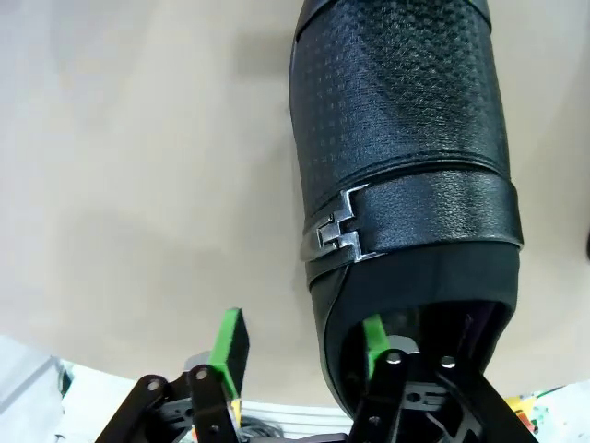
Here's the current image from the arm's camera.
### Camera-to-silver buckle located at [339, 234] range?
about 0.106 m

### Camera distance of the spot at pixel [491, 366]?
about 0.242 m

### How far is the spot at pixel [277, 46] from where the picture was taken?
about 0.148 m

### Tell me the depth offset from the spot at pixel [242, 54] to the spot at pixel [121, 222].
about 0.039 m

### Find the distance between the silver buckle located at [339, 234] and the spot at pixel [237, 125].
about 0.092 m

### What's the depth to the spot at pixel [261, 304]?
about 0.211 m

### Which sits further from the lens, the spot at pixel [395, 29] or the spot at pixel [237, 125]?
the spot at pixel [237, 125]

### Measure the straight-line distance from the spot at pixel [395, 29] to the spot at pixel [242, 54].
about 0.081 m

